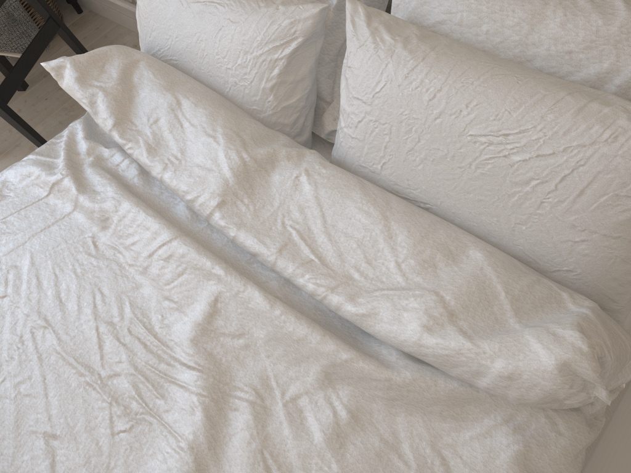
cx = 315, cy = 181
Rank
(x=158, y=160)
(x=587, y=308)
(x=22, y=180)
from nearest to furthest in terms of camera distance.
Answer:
(x=587, y=308)
(x=158, y=160)
(x=22, y=180)

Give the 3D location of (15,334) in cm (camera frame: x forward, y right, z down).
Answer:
(90, -50, 25)

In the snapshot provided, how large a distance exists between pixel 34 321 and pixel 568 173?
85 centimetres

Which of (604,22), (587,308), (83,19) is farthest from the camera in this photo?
(83,19)

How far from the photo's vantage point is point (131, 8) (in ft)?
6.78

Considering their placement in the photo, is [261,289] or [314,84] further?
[314,84]

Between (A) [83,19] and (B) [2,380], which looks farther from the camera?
(A) [83,19]

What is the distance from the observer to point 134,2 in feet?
6.73

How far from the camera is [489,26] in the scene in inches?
30.6

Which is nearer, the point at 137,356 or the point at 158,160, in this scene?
the point at 137,356

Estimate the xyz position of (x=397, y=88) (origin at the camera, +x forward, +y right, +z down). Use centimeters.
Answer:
(78, 12, -13)

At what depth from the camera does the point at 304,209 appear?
85 cm

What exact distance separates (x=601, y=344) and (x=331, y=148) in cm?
61

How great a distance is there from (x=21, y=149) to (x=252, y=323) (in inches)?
60.2

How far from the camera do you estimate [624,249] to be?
0.66 metres

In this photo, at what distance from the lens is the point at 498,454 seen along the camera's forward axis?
25.1 inches

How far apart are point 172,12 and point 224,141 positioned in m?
0.34

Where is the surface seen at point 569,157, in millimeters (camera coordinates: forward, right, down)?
(651, 304, -29)

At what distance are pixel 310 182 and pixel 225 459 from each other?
16.1 inches

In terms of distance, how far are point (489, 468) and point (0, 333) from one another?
78cm

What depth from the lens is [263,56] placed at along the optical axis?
963 millimetres

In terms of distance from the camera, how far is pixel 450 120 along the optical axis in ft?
2.42

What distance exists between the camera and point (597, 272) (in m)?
0.68
